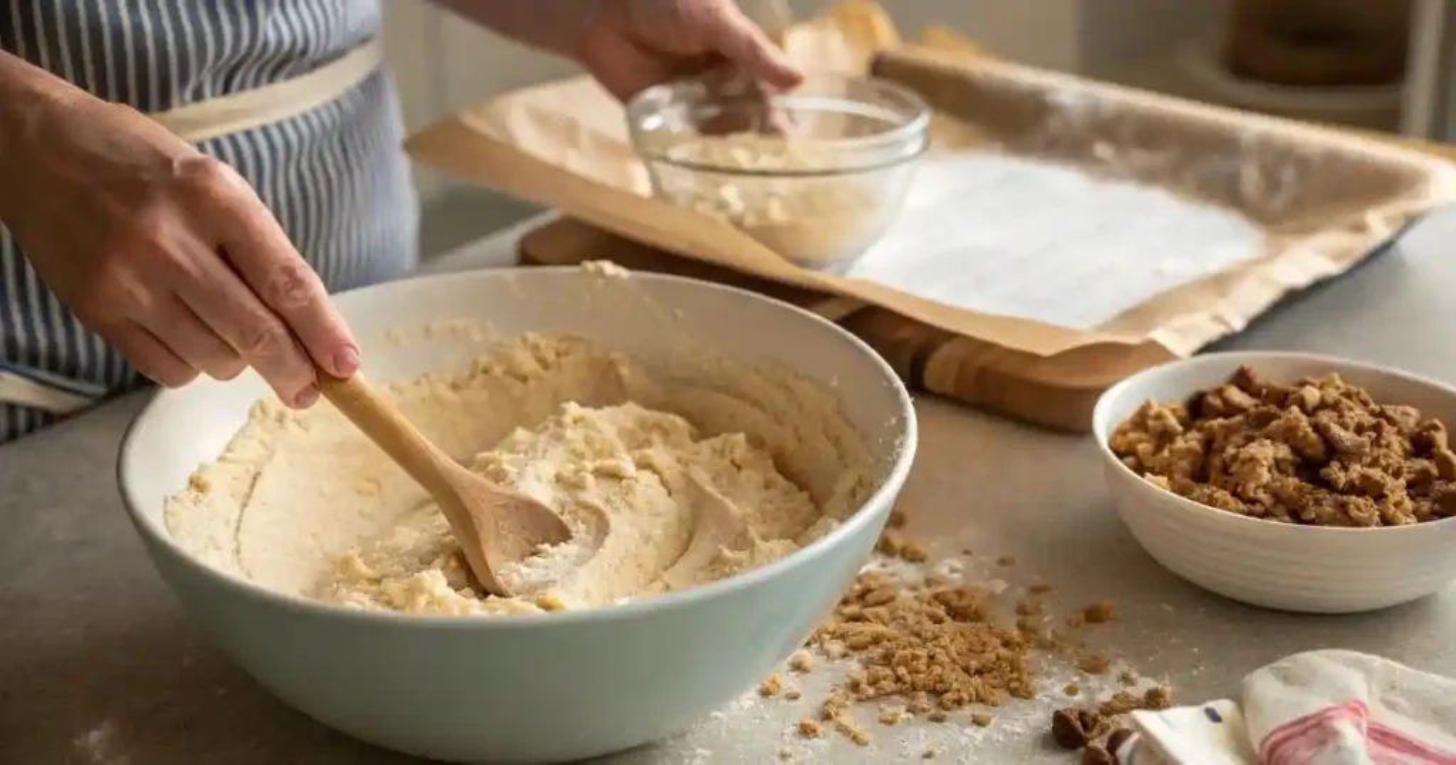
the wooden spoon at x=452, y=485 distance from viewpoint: 0.87 m
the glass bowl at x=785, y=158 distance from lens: 1.23 m
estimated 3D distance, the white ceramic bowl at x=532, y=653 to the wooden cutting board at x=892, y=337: 0.40 m
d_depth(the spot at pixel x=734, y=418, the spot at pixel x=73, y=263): 0.14 m
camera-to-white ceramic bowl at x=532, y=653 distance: 0.75 m
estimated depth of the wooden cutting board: 1.11 m
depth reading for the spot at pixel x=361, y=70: 1.17 m
